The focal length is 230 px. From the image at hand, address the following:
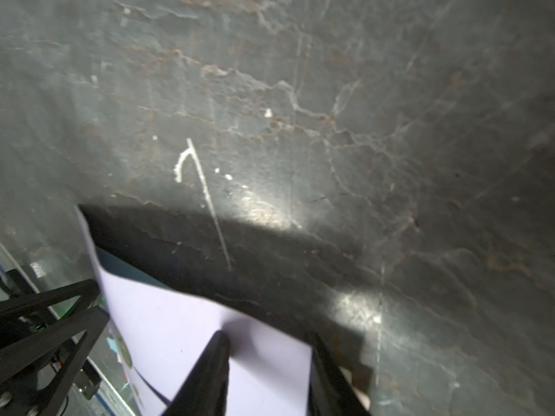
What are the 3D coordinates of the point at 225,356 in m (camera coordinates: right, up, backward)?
(-0.020, -0.054, -0.090)

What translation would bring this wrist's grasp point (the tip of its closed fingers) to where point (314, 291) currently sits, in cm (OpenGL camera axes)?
(2.0, 1.5, -1.5)

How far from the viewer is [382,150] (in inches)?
3.17

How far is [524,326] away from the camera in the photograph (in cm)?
7.9

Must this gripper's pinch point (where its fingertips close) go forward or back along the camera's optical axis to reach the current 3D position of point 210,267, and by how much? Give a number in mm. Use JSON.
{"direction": "forward", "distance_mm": 40}

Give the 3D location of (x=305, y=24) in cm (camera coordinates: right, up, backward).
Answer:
(0.9, 5.7, -7.9)

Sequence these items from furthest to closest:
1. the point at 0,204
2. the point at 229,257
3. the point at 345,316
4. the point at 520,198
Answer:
the point at 0,204
the point at 229,257
the point at 345,316
the point at 520,198

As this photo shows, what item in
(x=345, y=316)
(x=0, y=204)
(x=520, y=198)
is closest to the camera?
(x=520, y=198)

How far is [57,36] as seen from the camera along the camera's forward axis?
13.2 cm

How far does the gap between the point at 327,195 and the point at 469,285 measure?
5.5 centimetres

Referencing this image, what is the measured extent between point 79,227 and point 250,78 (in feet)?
0.647

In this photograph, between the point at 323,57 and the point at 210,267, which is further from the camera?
the point at 210,267

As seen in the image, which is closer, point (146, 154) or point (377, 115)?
point (377, 115)

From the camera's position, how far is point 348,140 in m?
0.084

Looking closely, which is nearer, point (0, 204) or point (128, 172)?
point (128, 172)

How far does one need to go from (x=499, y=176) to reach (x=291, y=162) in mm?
64

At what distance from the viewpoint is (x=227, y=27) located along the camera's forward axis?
0.090 m

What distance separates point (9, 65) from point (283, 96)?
8.70 inches

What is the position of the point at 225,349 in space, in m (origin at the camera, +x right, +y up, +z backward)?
(-0.021, -0.052, -0.091)

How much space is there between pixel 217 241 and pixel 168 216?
0.037 m

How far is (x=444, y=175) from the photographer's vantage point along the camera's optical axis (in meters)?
0.076

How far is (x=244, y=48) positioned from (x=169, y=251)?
11.7 cm

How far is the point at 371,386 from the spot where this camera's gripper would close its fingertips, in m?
0.058

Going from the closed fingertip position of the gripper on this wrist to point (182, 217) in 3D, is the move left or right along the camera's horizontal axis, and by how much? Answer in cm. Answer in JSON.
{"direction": "left", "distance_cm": 5.1}

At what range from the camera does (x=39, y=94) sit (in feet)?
0.518

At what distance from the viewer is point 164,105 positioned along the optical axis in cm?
11.4

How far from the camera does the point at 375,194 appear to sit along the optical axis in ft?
0.281
